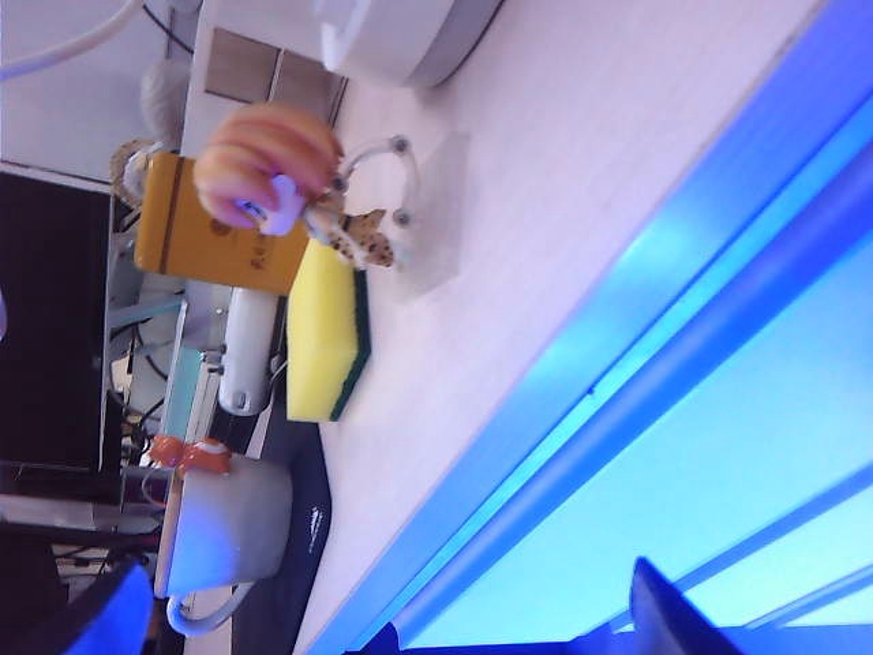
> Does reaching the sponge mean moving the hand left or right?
left
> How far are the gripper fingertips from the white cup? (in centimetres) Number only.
36.2
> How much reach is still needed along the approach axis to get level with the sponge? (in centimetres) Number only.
22.6
